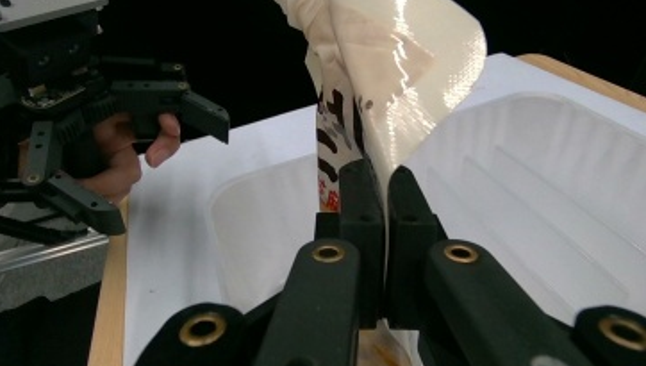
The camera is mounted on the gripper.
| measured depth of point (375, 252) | 3.2 inches |
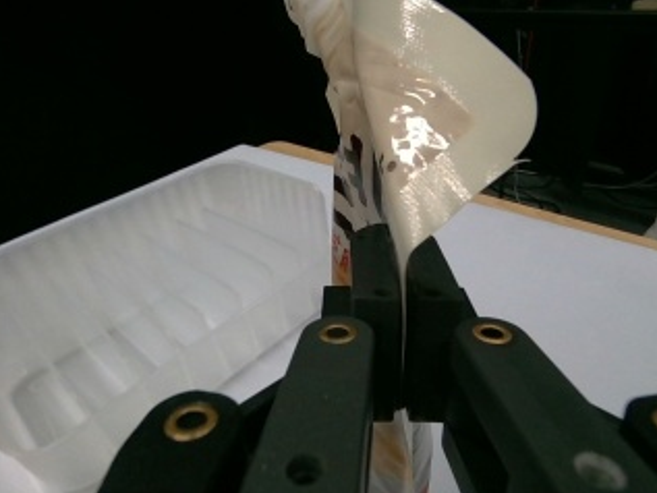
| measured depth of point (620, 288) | 12.9 inches |
